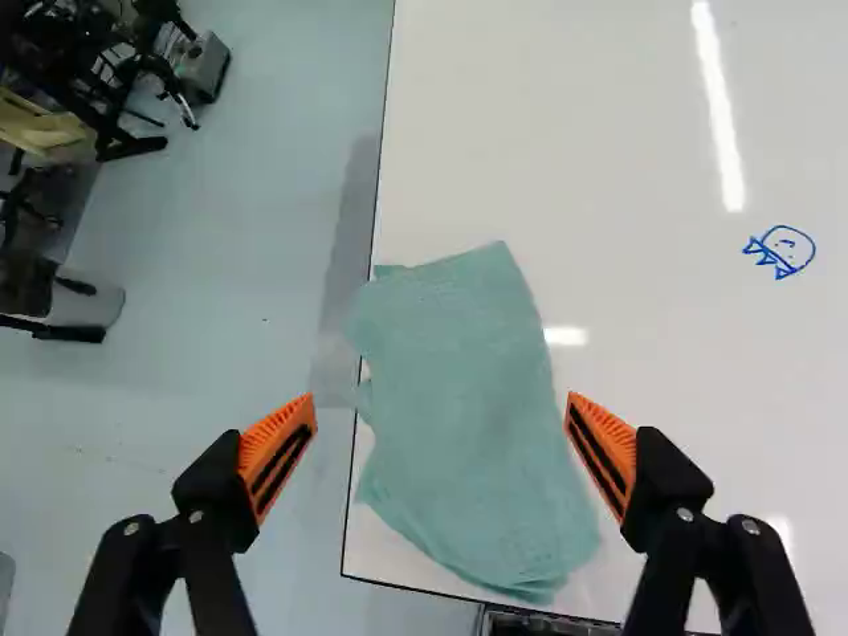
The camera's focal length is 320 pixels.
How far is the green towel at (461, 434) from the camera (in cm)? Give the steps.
Actual size ≈ 15.5 cm
Opposite edges: (368, 461), (557, 407)
Size in pixels = √((557 - 368)² + (461 - 407)²) = 197 px
Distance from the camera = focal length · actual size / size in pixels = 320 · 15.5 / 197 = 25.2 cm
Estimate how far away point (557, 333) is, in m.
0.252
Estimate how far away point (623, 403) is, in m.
0.229
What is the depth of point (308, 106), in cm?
151.9
